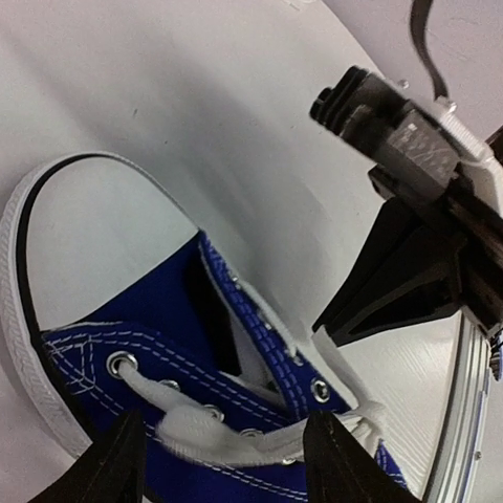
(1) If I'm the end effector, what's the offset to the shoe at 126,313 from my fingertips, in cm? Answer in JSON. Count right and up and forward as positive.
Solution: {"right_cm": -3.2, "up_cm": 2.4, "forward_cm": 2.2}
